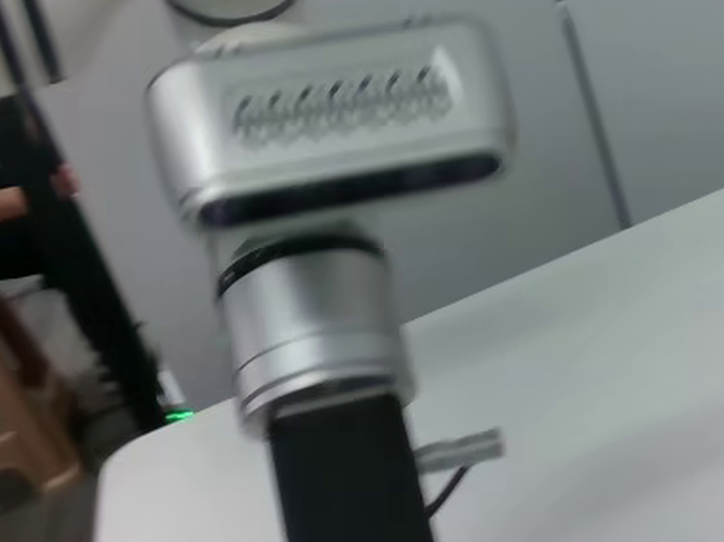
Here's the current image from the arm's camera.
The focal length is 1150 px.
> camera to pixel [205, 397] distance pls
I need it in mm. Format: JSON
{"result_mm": 984}
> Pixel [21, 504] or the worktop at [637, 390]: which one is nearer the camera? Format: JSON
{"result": "worktop at [637, 390]"}
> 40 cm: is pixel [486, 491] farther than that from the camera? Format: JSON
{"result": true}
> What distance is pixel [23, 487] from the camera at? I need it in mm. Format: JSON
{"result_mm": 2488}
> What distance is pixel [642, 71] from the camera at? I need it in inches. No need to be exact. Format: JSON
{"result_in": 35}
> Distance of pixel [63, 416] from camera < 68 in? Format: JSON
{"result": false}
